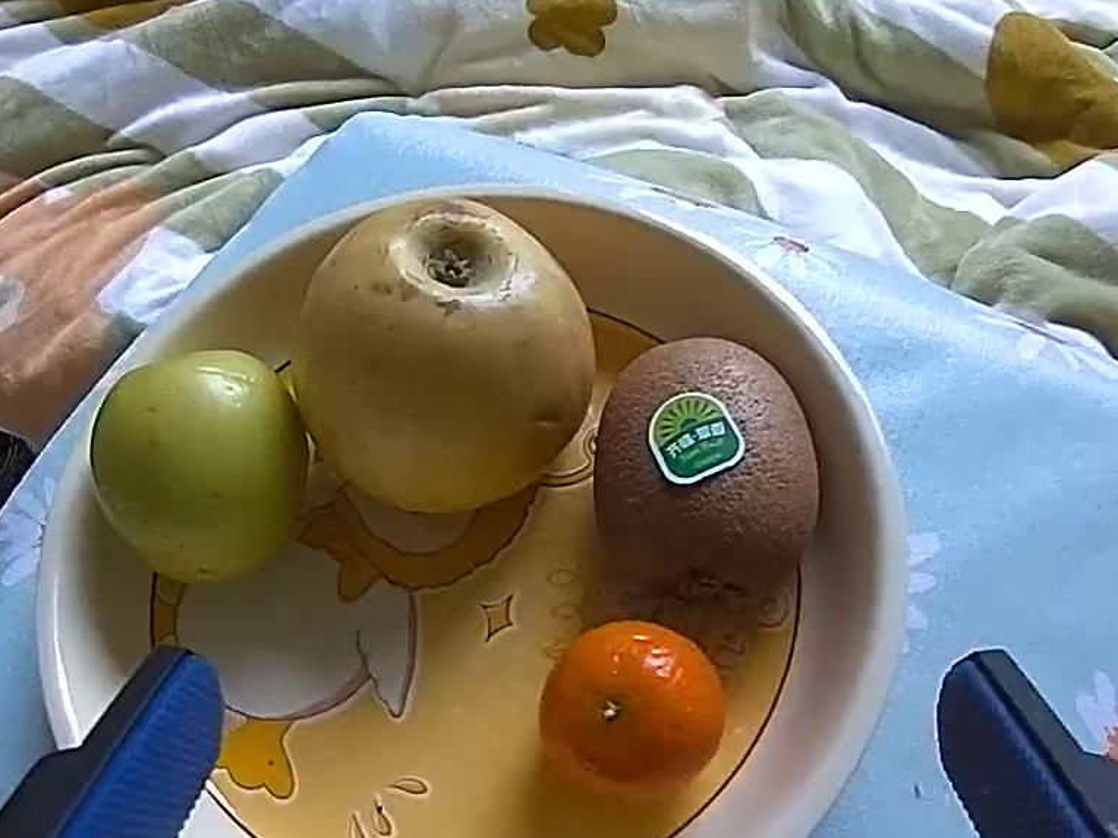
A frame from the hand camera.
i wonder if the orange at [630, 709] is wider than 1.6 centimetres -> yes
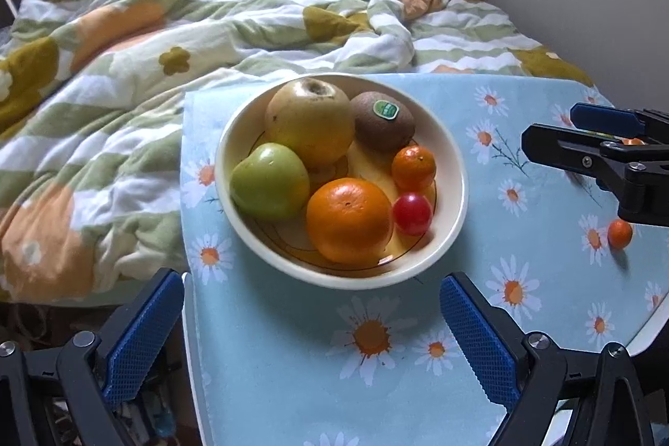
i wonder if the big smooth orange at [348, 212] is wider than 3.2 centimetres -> yes
